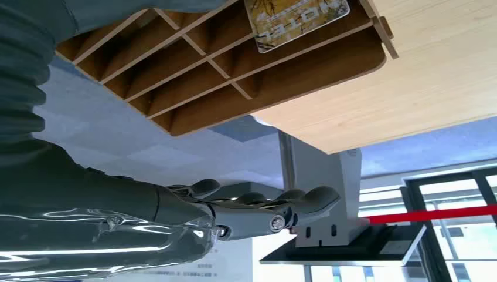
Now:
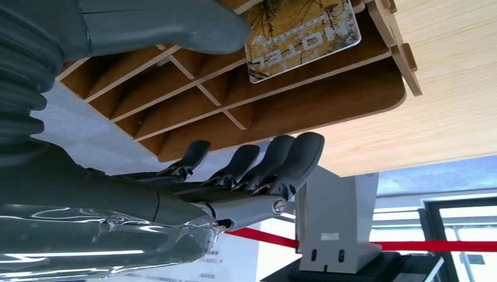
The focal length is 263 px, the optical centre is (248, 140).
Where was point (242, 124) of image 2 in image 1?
[248, 94]
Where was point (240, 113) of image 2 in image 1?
[246, 84]
